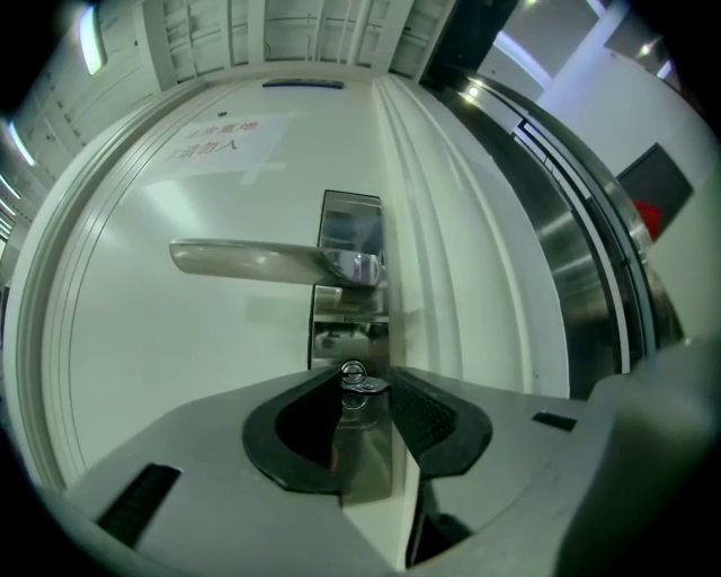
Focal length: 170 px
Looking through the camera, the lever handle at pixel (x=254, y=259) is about 85 mm away.
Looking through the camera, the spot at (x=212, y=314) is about 118 mm away.
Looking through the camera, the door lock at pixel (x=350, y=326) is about 135 mm away.
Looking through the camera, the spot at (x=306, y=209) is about 170 mm away.
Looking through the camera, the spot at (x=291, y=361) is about 121 mm away.
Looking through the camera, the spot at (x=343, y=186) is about 191 mm away.
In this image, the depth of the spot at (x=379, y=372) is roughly 127 mm.
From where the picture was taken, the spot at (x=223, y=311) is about 121 mm away.
